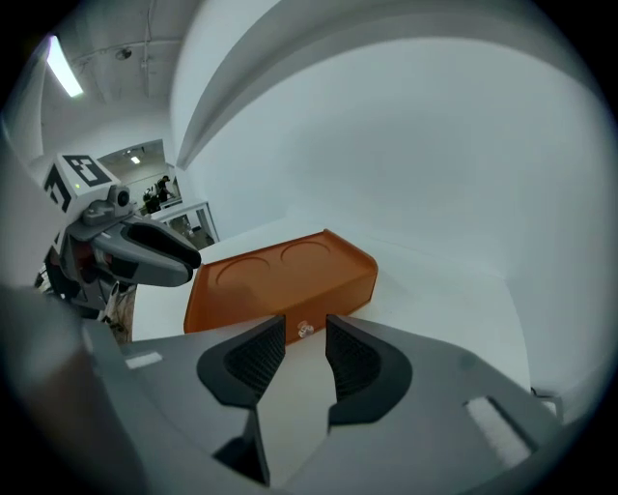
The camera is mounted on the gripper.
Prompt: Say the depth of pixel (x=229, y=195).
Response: The camera is 1.06m from pixel (x=229, y=195).

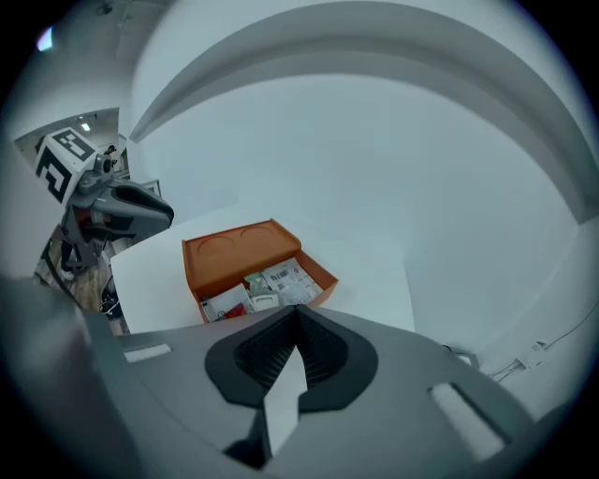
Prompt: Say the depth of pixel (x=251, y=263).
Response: The camera is 0.26m from pixel (x=251, y=263).

